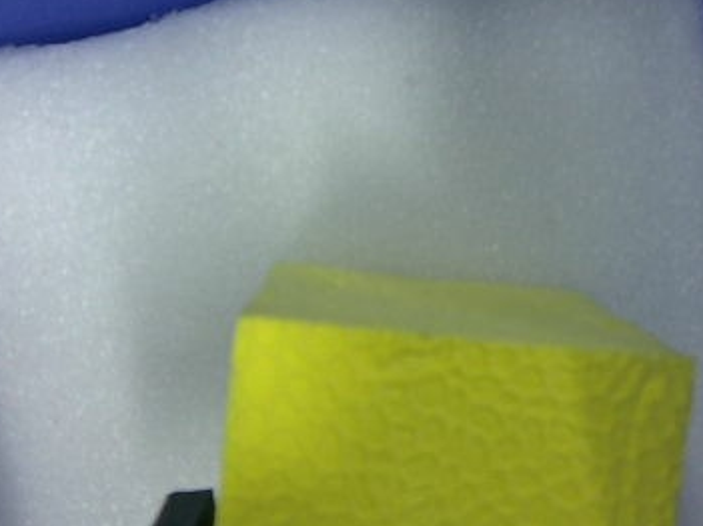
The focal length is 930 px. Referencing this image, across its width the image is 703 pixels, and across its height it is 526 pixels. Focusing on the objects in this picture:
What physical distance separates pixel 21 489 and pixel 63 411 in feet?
0.054

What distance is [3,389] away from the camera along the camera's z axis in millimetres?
180

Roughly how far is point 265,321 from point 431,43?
81 millimetres

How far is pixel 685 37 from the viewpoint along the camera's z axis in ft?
0.573

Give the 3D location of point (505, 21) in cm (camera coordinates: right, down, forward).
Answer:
(3.0, -4.7, 17.6)

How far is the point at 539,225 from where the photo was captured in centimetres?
17.7

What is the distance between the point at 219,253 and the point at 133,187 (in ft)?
0.067

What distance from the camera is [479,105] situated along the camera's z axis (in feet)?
0.578

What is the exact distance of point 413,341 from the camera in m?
0.117

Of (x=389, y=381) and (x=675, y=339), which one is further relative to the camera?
(x=675, y=339)

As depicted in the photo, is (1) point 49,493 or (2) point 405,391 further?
(1) point 49,493

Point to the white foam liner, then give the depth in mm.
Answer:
(363,159), 177 mm

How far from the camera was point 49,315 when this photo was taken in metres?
0.179

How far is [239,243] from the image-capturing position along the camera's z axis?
178 millimetres

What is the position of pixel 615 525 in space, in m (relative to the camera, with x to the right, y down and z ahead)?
(0.034, 0.033, 0.119)

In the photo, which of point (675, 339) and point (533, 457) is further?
point (675, 339)

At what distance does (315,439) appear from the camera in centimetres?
11.9
